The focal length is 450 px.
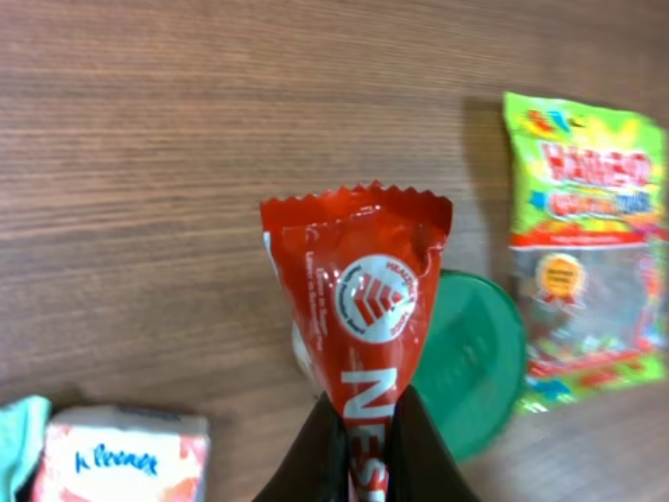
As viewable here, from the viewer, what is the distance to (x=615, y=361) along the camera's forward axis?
26.9 cm

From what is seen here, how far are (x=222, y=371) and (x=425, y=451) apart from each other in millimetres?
154

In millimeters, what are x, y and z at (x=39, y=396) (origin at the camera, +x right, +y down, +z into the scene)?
(-106, 52, 171)

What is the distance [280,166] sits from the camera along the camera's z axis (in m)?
0.217

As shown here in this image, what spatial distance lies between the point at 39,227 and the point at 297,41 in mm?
137

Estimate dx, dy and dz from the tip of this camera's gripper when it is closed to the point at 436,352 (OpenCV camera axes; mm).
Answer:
(31, 4, 72)

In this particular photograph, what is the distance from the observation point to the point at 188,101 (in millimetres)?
202

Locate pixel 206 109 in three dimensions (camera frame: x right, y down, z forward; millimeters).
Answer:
(-56, -62, 205)

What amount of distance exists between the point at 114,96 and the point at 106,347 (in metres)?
0.102

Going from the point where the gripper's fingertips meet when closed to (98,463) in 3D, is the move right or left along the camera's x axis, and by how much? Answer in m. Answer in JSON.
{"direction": "left", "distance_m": 0.089}

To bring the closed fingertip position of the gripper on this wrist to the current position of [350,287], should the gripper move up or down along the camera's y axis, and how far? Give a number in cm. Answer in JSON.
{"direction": "up", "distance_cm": 2.7}

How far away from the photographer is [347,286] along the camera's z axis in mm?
88

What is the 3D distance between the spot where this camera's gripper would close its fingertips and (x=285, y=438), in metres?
0.138

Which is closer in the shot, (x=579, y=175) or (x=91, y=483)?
(x=91, y=483)

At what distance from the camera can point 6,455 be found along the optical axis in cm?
15.9

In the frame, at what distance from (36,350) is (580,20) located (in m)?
0.359

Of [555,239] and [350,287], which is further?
[555,239]

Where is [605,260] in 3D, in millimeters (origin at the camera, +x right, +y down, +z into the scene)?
(161, 5, 255)

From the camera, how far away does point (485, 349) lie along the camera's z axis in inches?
6.66

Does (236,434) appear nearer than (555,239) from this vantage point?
Yes

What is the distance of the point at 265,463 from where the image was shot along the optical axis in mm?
214

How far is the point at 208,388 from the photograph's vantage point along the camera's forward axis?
0.204 metres

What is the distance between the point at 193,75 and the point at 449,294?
0.472 ft

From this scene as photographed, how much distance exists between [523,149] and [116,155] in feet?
0.648

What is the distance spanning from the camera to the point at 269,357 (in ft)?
0.705

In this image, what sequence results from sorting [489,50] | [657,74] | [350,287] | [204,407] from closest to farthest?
[350,287] < [204,407] < [489,50] < [657,74]

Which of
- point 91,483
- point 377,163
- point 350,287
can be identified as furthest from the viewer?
point 377,163
